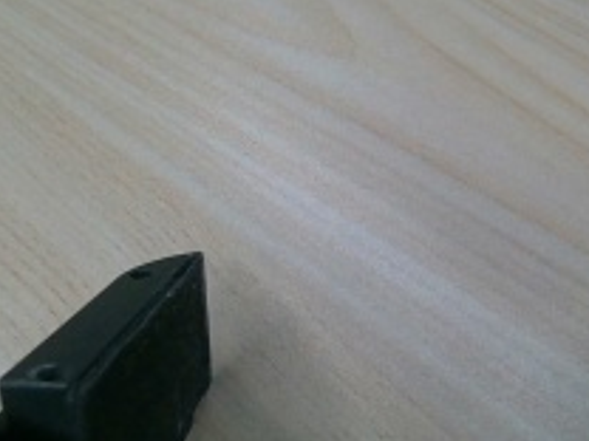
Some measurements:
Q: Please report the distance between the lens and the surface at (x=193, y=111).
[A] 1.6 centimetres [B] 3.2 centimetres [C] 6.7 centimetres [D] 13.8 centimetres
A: [D]
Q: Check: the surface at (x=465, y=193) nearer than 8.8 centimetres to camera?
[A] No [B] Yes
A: [A]
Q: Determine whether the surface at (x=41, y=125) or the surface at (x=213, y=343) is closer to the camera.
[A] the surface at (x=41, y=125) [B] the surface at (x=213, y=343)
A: [B]
